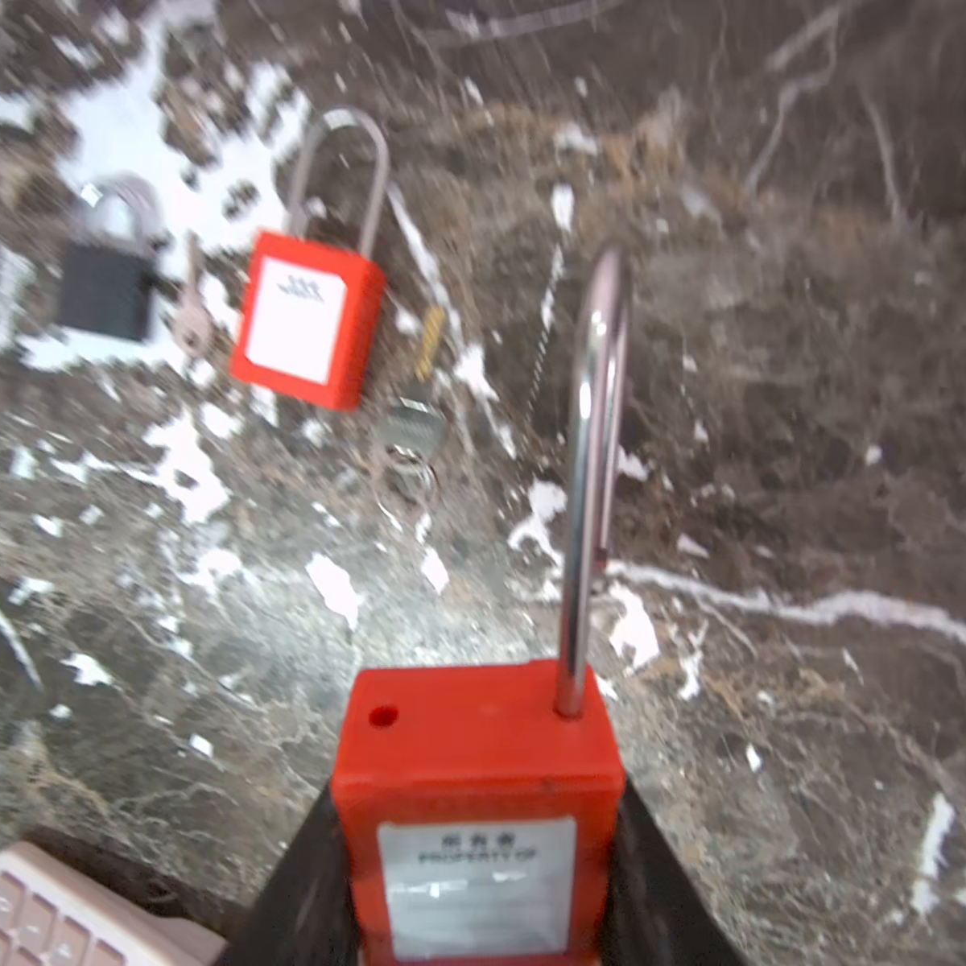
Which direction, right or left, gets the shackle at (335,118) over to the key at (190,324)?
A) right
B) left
B
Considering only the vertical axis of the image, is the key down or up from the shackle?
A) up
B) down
B
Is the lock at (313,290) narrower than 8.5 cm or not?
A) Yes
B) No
A
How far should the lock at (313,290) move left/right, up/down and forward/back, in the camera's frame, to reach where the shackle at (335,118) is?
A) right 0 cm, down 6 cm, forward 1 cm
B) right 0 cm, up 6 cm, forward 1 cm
B
